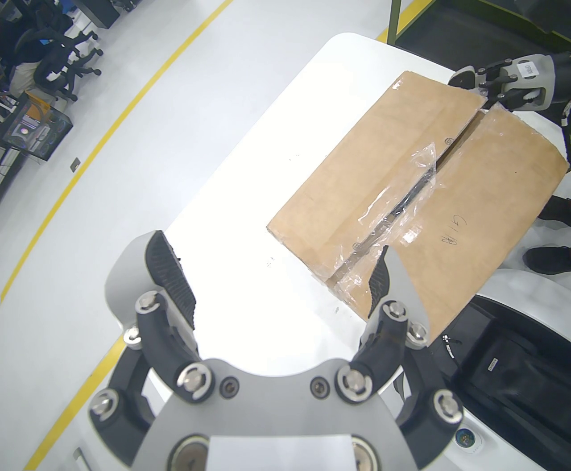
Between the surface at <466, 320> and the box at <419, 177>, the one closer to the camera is the box at <419, 177>.
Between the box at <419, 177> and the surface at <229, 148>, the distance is 1283 millimeters.
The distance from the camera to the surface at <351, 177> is 291 millimeters.
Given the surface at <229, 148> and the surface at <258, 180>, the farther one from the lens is the surface at <229, 148>.
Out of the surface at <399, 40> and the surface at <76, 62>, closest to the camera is the surface at <399, 40>.
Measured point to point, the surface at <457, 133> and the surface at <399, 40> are 709 millimeters apart.
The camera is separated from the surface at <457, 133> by 253 millimeters.
